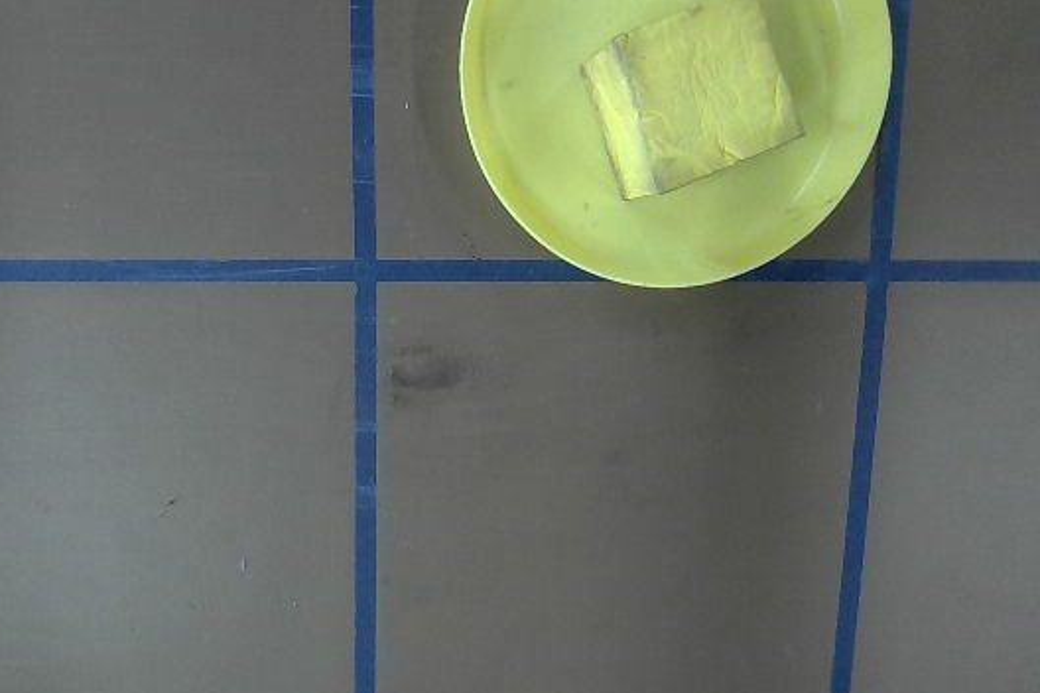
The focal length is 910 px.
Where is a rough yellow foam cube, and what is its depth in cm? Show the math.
Location: (688, 91)
Endpoints: (602, 123), (777, 62)
Span in pixels = sqrt((777 - 602)^2 + (123 - 62)^2) = 185 px
Real span: about 7.2 cm
Depth = focal length * real span / span in pixels = 910 * 7.2 / 185 = 35.4 cm
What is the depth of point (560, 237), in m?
0.400
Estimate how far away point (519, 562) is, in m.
0.440
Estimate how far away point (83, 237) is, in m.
0.409
